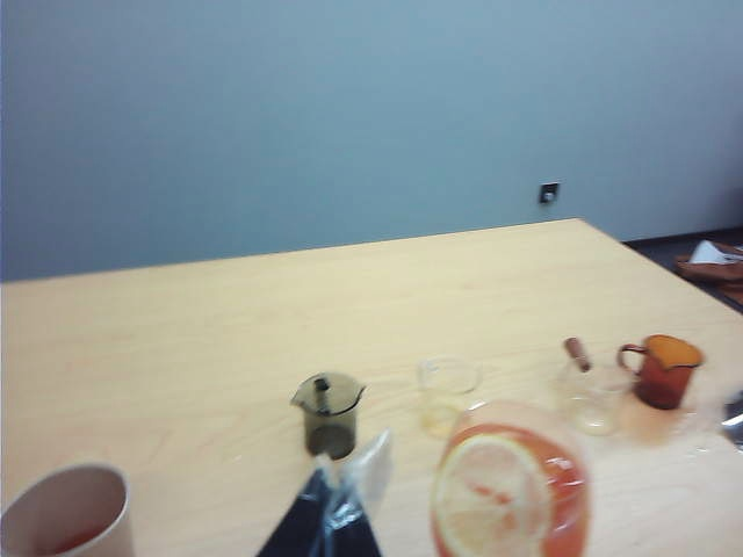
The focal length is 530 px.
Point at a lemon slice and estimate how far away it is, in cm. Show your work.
Pixel: (491, 490)
Endpoints: (433, 494), (549, 494)
Size in the image = 549 - 433 = 116 px
Real size ≈ 5.2 cm
Distance = focal length · real size / size in the image = 530 · 5.2 / 116 = 23.8 cm
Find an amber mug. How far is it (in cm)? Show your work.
Pixel: (669, 364)
Endpoints: (638, 396), (671, 336)
Size in the image = √((671 - 638)² + (396 - 336)²) = 68 px
Real size ≈ 7.5 cm
Distance = focal length · real size / size in the image = 530 · 7.5 / 68 = 58.5 cm
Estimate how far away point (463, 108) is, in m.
1.924
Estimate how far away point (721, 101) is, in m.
2.372
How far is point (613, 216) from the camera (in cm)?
254.3
